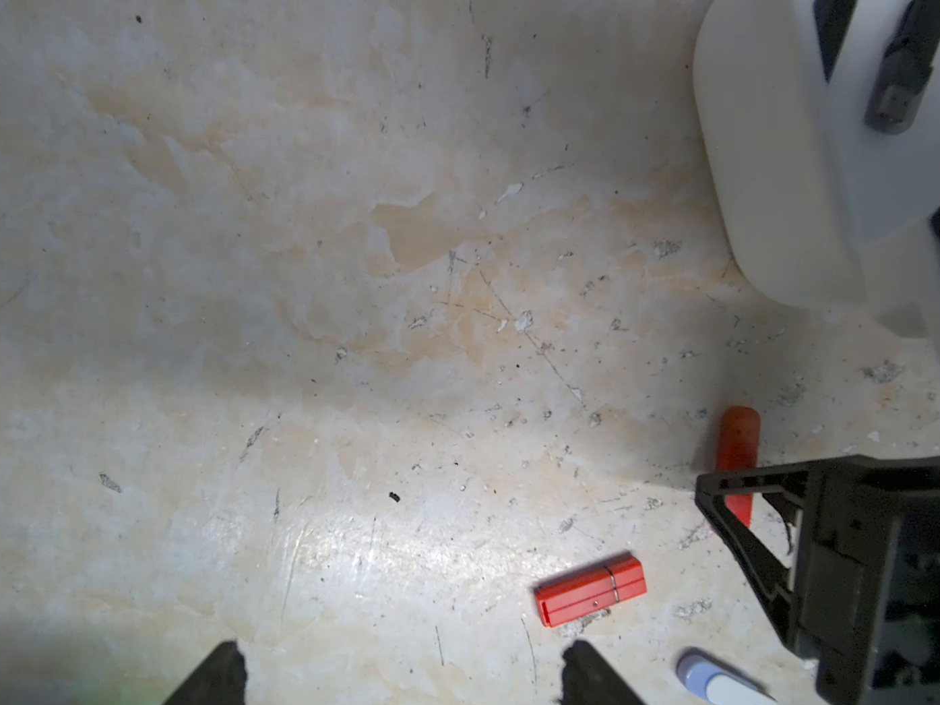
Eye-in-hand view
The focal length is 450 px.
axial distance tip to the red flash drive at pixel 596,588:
9.9cm.
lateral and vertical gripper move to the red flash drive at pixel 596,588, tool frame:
Right by 8.7cm, then down by 9.0cm.
